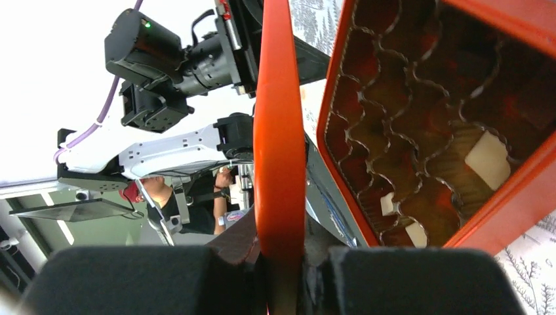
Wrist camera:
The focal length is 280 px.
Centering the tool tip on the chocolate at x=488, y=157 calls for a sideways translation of 13.5 centimetres right.
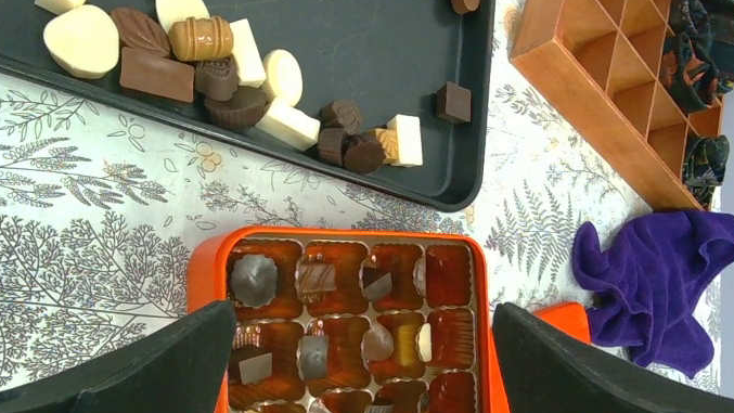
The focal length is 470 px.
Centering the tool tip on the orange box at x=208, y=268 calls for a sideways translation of 7.8 centimetres left.
